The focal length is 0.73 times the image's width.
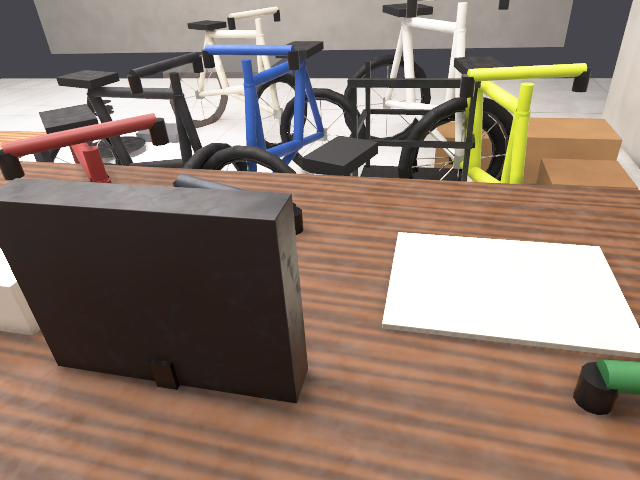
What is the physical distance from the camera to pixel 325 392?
0.820m

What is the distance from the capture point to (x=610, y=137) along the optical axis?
3.164 meters

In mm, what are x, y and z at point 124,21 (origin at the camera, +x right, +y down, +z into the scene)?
(-3843, -4295, 9246)

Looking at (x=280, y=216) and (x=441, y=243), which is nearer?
(x=280, y=216)

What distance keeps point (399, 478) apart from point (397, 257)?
0.551 meters

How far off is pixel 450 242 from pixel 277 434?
0.657 m

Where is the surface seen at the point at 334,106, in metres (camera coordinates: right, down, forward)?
(0.171, -1.571, 5.537)

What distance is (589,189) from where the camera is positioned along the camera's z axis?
1.416 metres

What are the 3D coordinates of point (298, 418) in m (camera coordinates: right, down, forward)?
(-0.036, 0.295, 0.777)

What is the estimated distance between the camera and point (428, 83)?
2418mm

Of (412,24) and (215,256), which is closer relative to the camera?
(215,256)

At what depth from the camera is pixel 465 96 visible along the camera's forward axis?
78.90 inches

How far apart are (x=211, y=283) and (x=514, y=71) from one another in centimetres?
175.7

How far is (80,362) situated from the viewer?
88.3cm

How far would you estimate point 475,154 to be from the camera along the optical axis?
8.938 feet

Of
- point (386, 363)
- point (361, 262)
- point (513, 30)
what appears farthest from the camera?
point (513, 30)

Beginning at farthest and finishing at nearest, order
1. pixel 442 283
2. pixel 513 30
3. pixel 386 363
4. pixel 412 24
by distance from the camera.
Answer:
pixel 513 30
pixel 412 24
pixel 442 283
pixel 386 363

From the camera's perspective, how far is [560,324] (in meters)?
0.911

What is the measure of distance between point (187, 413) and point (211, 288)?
24.8 cm

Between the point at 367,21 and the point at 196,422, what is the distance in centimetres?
860.1

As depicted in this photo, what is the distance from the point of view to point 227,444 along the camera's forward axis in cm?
74.3

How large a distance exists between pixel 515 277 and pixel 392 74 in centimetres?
322.5

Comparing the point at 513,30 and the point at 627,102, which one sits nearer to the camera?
the point at 627,102
